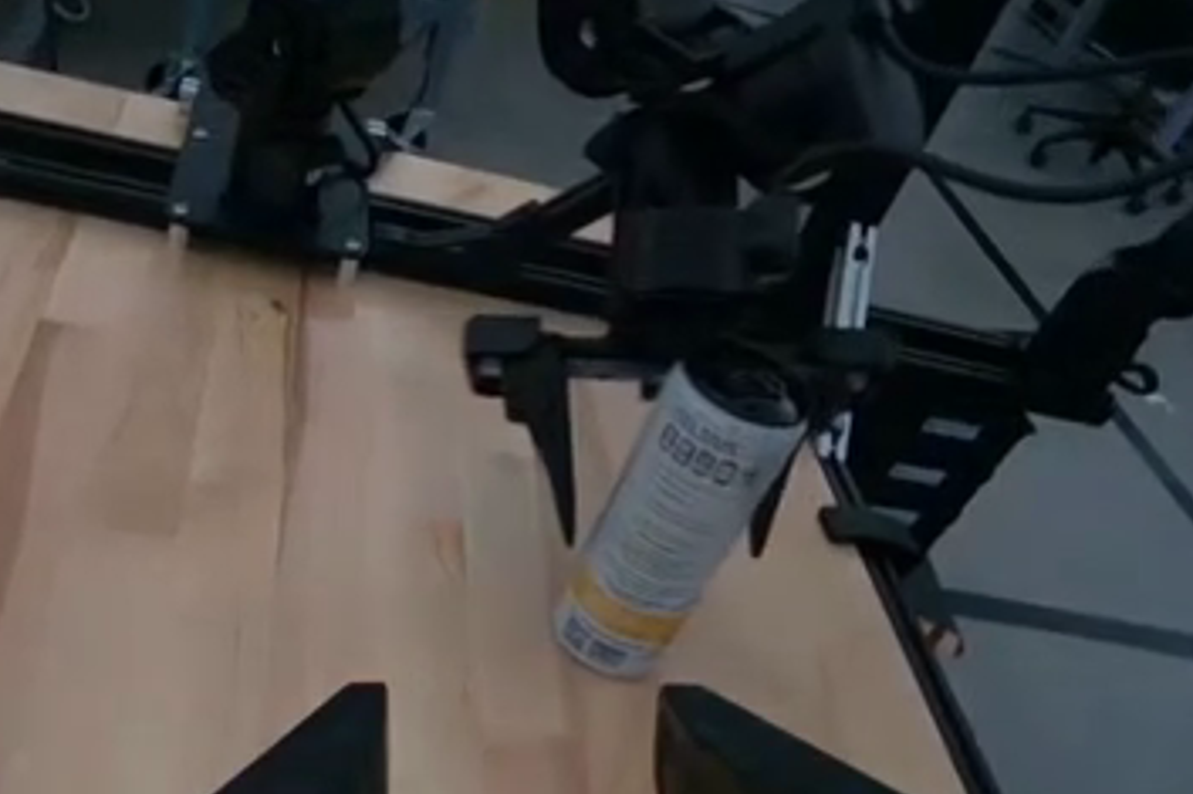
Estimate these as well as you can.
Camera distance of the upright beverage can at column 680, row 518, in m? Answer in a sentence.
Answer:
Relative to the camera, the upright beverage can at column 680, row 518 sits at a depth of 0.460 meters.
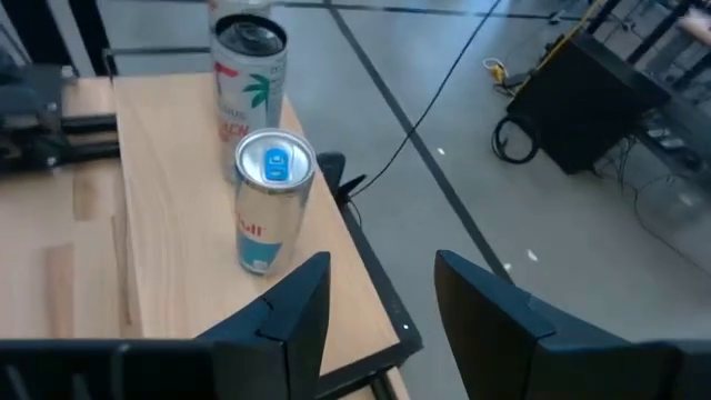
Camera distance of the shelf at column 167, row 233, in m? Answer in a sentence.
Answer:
Relative to the camera, the shelf at column 167, row 233 sits at a depth of 0.330 meters.
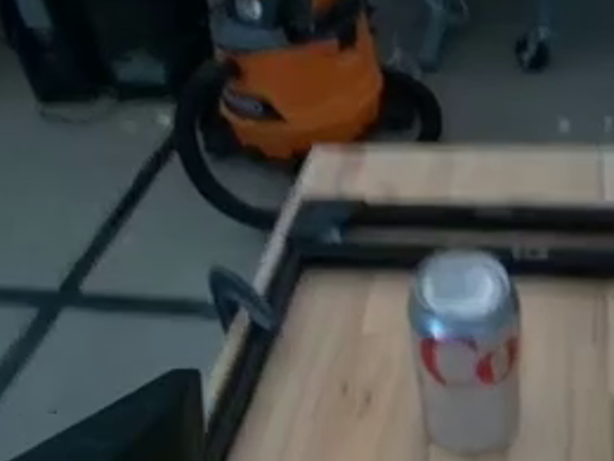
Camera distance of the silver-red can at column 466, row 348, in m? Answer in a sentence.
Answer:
Relative to the camera, the silver-red can at column 466, row 348 sits at a depth of 0.430 meters.
